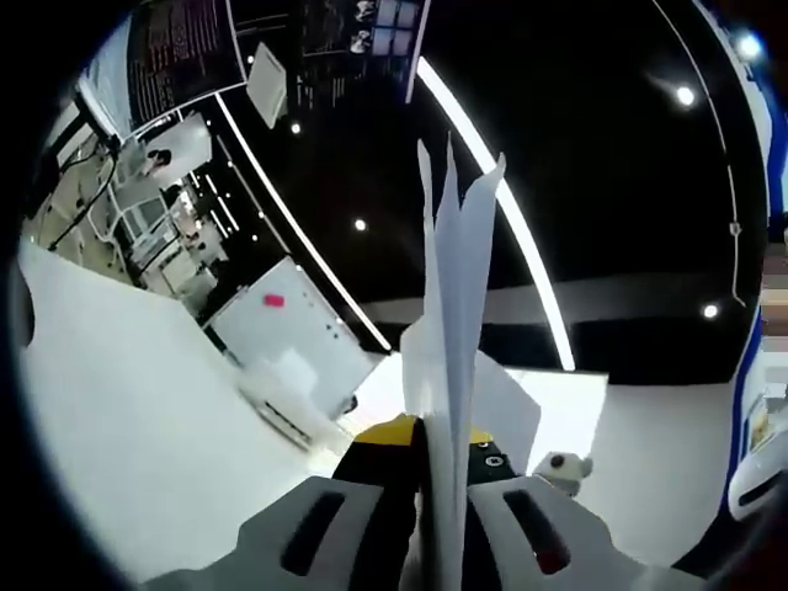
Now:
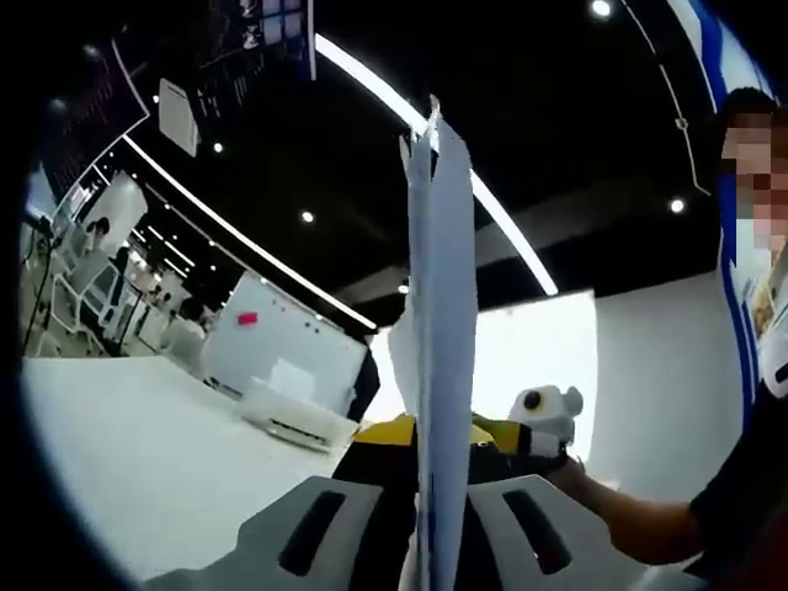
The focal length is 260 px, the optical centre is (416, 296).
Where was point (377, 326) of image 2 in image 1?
[391, 348]
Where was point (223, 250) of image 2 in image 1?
[269, 225]
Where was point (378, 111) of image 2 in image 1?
[456, 146]
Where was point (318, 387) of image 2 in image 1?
[318, 387]
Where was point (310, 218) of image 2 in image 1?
[362, 227]
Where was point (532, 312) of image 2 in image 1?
[545, 380]
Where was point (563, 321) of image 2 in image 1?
[572, 398]
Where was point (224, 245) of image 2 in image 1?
[272, 221]
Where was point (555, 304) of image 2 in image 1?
[569, 380]
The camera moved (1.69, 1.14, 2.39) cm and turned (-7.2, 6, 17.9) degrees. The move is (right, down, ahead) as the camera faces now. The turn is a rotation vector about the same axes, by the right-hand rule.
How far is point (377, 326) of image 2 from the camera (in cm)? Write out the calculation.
Same point in image 1: (391, 348)
Lens distortion: small
Without the rotation = (391, 348) rotated by (7.2, -6, -17.9) degrees = (376, 325)
Disparity in x = 376 − 377 = -1 px, too small to triangulate
Depth by eye ≈ 513.9 cm
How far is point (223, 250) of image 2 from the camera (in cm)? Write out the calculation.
Same point in image 1: (269, 225)
Lens distortion: too large to triangulate
Depth by eye ≈ 418.7 cm
